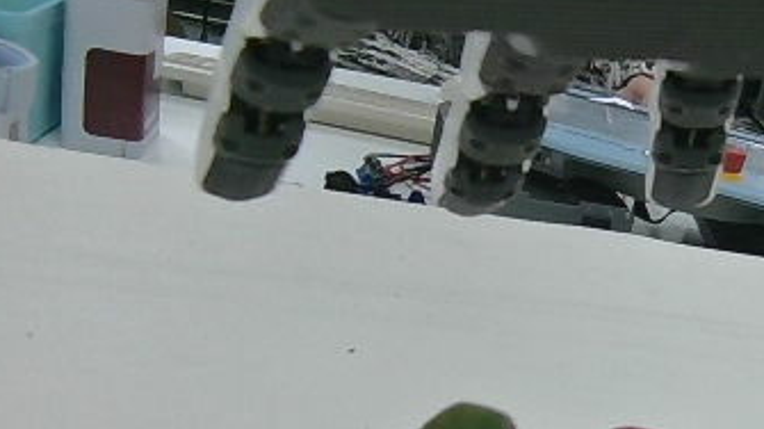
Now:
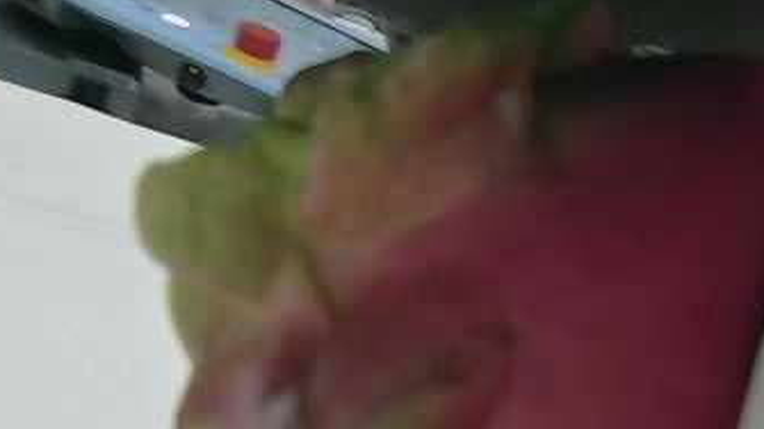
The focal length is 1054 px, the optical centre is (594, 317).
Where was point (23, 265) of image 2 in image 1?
[720, 362]
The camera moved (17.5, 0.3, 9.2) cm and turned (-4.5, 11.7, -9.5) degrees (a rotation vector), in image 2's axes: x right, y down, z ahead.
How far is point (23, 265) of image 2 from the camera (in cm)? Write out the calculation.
In image 1: (720, 362)
Lens distortion: small
With the camera's turn undone = (720, 362) rotated by (4.5, -11.7, 9.5) degrees = (503, 282)
Disparity in x = 503 - 23 = 480 px
Pixels from centre = 503 - 594 = -91 px
Depth = (focal length * move right - pixels from centre * move ahead) / disparity = (1054 * 17.5 - (-91) * 9.2) / 480 = (18445 - (-837.2)) / 480 = 19282.2 / 480 = 40.2 cm
